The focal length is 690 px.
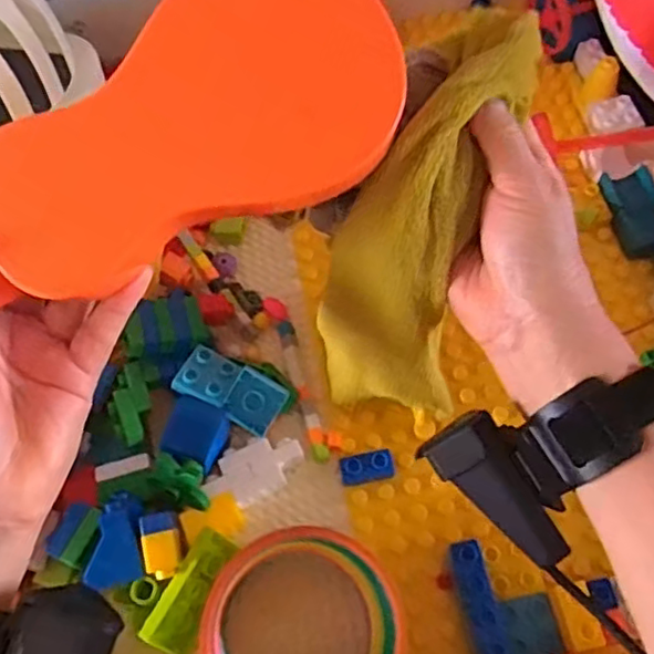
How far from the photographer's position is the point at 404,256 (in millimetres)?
310

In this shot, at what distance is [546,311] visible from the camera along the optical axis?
0.975 ft

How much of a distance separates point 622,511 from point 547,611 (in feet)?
0.342

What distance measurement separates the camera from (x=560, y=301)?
29.6 cm

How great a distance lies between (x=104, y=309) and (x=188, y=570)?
0.507ft

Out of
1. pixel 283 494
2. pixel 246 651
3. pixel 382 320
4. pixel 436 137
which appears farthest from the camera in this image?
pixel 283 494

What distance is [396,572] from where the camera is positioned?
15.35 inches

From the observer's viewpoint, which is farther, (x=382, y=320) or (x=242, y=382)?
(x=242, y=382)

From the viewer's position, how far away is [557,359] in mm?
297

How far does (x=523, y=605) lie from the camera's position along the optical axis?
1.215ft

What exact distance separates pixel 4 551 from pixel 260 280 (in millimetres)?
251

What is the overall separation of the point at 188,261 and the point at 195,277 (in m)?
0.013

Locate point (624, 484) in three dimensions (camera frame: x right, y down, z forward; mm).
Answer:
(126, 66, 292)

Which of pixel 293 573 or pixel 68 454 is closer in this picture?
pixel 68 454

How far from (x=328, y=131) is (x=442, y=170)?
0.201ft

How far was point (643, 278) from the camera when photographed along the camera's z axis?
469 mm

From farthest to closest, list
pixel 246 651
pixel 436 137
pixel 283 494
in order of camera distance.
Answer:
pixel 283 494 → pixel 246 651 → pixel 436 137

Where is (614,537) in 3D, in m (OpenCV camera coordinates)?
(0.123, 0.090, 0.295)

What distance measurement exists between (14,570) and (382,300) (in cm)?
19.9

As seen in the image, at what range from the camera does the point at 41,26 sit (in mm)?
429

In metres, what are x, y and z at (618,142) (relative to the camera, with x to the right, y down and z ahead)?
(0.216, -0.137, 0.510)

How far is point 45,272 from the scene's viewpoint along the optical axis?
0.268 metres

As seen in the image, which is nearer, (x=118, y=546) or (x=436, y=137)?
(x=436, y=137)
